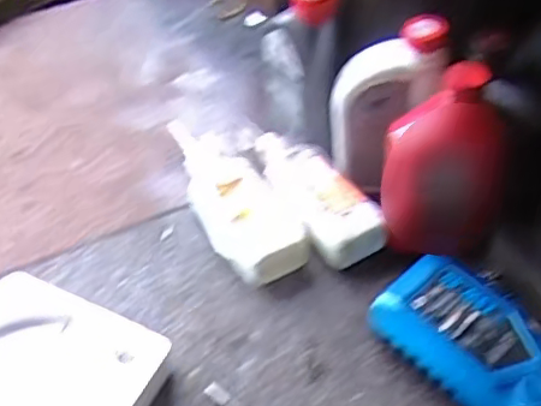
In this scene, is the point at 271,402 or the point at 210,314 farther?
the point at 210,314

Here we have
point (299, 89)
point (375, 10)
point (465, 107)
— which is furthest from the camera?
point (299, 89)

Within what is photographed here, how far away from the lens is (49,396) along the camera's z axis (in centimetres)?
67.0

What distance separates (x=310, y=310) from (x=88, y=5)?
0.780m

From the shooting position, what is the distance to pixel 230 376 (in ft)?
2.344

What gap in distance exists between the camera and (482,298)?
2.272 feet

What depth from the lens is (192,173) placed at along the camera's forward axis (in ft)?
2.879

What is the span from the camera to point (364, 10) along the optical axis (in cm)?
74.4

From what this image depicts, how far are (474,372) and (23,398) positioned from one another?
0.441 metres

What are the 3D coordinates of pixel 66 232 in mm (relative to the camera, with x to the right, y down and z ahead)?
(-252, 37, 857)

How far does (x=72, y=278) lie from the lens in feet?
2.622

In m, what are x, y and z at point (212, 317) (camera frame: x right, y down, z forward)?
(-0.065, 0.128, 0.757)

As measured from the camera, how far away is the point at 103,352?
69.1 cm

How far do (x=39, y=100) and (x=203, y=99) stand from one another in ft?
0.801

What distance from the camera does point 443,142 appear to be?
687mm

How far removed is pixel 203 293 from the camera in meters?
0.778

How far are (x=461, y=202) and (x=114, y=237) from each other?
0.423m

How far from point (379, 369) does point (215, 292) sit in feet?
0.672

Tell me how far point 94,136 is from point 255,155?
0.235 meters

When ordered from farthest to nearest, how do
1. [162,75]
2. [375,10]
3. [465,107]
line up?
[162,75], [375,10], [465,107]

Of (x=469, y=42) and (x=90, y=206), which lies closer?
(x=469, y=42)

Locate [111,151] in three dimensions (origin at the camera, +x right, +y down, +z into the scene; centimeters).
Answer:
(-21.5, -6.9, 93.8)
